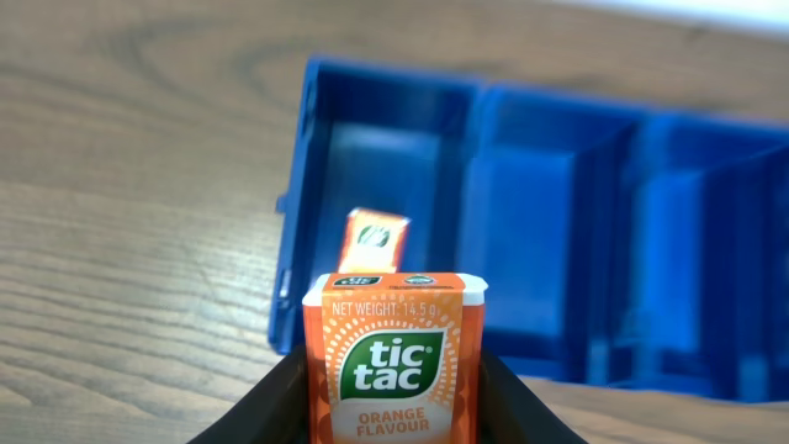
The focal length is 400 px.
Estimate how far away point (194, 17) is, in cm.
29.6
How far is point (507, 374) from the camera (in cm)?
7.1
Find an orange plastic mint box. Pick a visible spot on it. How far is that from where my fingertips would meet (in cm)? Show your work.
Where the fingertips would meet: at (386, 371), depth ≈ 9.6 cm
Orange plastic mint box: at (392, 324), depth ≈ 7.1 cm
Forward = object depth - fingertip depth = 7.1 - 9.6 = -2.5 cm
Right of the fingertips ≈ 0.1 cm
Down from the fingertips ≈ -1.8 cm
Distance = √(forward² + right² + down²) = √((-2.5)² + 0.1² + (-1.8)²) = 3.1 cm
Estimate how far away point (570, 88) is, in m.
0.31
